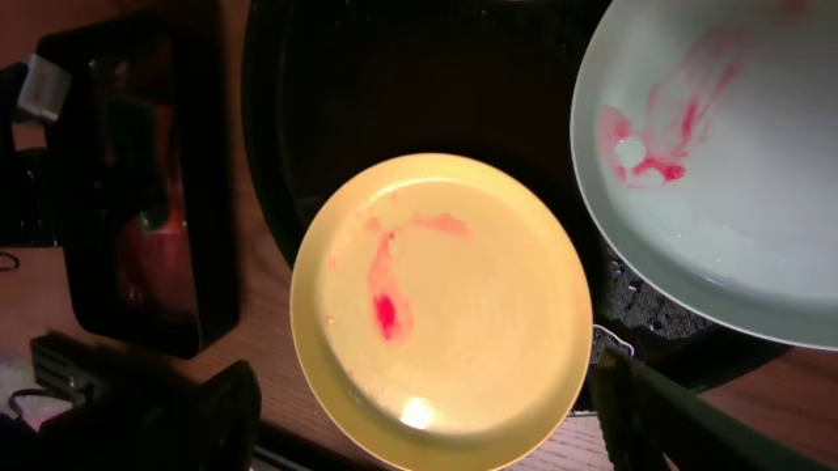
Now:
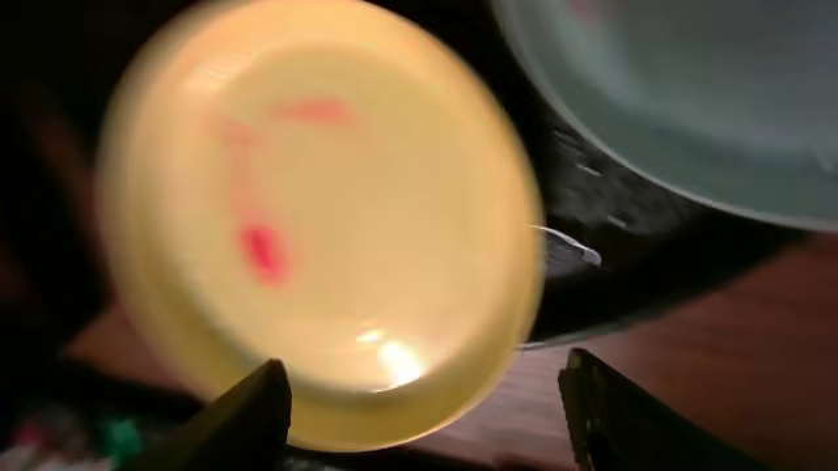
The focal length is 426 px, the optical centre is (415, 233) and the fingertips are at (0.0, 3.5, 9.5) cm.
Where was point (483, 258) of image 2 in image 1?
[551, 341]
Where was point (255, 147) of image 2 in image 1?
[396, 241]
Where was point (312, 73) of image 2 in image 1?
[445, 200]
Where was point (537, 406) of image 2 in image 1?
out of view
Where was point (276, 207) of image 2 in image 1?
[403, 284]
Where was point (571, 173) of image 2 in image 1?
[617, 288]
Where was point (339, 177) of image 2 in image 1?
[451, 269]
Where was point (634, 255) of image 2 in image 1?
[661, 352]
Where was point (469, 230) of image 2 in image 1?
[541, 320]
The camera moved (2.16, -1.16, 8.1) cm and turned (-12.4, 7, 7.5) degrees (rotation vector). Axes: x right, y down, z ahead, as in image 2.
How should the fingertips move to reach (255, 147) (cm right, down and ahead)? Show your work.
Match in image 1: (396, 241)
Lens distortion: small
Corrected for the turn = (396, 241) rotated by (12.4, -7, -7.5) degrees = (337, 153)
Disparity in x = 337 − 255 = 82 px
Pixels from centre = 337 − 415 = -78 px
Depth = (focal length × move right − pixels from centre × move ahead) ÷ disparity = (426 × 2.16 − (-78) × 8.1) ÷ 82 = (920.16 − (-631.8)) ÷ 82 = 1551.96 ÷ 82 = 18.9 cm
Right of the camera = (x − centre x) × depth ÷ focal length = (255 − 415) × 18.9 ÷ 426 = -7.1 cm
Down from the camera = (y − centre y) × depth ÷ focal length = (147 − 233) × 18.9 ÷ 426 = -3.8 cm
From the fingertips = (right, down, depth) − fingertips = (-7.1, -3.8, 18.9) − (0.0, 3.5, 9.5) = (-7.1, -7.3, 9.4) cm
Is that point where the fingertips would close? no
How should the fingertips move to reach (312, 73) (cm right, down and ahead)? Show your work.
Match in image 1: (445, 200)
Lens distortion: small
Corrected for the turn = (445, 200) rotated by (12.4, -7, -7.5) degrees = (382, 104)
Disparity in x = 382 − 312 = 70 px
Pixels from centre = 382 − 415 = -33 px
Depth = (focal length × move right − pixels from centre × move ahead) ÷ disparity = (426 × 2.16 − (-33) × 8.1) ÷ 70 = (920.16 − (-267.3)) ÷ 70 = 1187.46 ÷ 70 = 17.0 cm
Right of the camera = (x − centre x) × depth ÷ focal length = (312 − 415) × 17.0 ÷ 426 = -4.1 cm
Down from the camera = (y − centre y) × depth ÷ focal length = (73 − 233) × 17.0 ÷ 426 = -6.4 cm
From the fingertips = (right, down, depth) − fingertips = (-4.1, -6.4, 17.0) − (0.0, 3.5, 9.5) = (-4.1, -9.9, 7.5) cm
Is that point where the fingertips would close? no
